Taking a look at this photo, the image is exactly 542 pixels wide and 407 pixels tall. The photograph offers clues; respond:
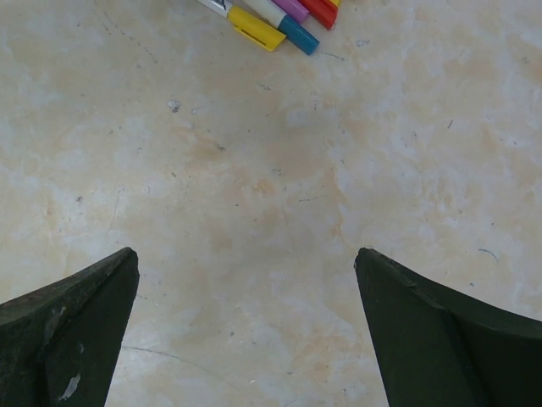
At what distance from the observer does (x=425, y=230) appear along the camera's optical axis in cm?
27.8

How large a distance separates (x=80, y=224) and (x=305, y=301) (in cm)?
16.4

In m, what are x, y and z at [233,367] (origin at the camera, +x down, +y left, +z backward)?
(0.115, 0.026, -0.254)

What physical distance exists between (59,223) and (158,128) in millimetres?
92

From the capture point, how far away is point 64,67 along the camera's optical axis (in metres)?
0.24

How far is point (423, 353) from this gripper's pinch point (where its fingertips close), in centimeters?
7.5

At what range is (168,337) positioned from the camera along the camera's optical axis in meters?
0.25

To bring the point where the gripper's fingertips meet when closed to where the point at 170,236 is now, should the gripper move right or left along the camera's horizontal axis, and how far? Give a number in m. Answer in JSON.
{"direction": "left", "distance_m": 0.060}

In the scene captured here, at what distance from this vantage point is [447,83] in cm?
28.3

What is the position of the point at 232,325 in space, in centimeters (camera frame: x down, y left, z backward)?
(8.5, 2.7, -25.5)

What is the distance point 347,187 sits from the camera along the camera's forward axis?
0.27 meters

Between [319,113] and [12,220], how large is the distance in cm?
22.2

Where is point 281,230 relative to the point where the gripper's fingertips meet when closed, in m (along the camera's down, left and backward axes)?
(-0.003, -0.016, -0.113)

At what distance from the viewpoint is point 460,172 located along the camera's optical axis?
283mm

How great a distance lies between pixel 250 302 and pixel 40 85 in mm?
205

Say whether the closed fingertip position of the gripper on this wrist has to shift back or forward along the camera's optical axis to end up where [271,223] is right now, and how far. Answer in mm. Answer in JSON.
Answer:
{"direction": "forward", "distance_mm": 112}

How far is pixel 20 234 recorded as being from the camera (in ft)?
0.77

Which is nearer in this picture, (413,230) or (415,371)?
(415,371)

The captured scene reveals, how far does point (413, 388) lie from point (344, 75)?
0.22m

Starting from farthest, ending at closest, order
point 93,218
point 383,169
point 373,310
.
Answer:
point 383,169 > point 93,218 > point 373,310

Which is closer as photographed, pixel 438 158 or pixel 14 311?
pixel 14 311

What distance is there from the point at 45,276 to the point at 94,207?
0.06 m

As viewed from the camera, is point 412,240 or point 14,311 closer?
point 14,311

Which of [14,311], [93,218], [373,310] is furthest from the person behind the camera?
[93,218]

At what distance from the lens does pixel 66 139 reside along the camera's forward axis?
24.1 cm

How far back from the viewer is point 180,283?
9.85 inches

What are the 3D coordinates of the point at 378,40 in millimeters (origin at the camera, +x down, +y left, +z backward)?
(-122, -81, -275)
